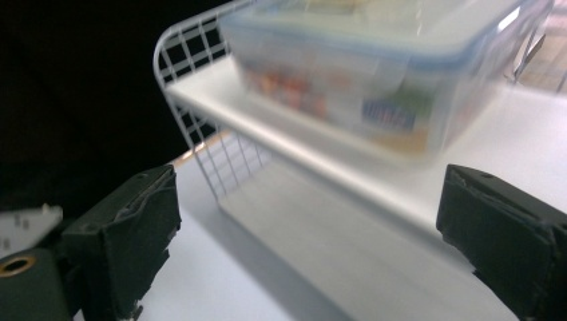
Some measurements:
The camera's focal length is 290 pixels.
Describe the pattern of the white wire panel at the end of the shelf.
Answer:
An open grid
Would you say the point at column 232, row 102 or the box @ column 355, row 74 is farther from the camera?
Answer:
the point at column 232, row 102
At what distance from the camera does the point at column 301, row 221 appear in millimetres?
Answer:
383 millimetres
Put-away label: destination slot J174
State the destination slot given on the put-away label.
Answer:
The destination slot is J174.
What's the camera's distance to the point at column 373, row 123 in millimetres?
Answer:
189 millimetres
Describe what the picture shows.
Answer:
A clear plastic container with a blue-edged lid sits on a white shelf with a wire grid side, with dark gripper fingers at the left and right edges.
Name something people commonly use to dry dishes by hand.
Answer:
A tea towel
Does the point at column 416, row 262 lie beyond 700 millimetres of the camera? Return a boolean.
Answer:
false
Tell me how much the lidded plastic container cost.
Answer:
I can't tell what it cost from the photo.
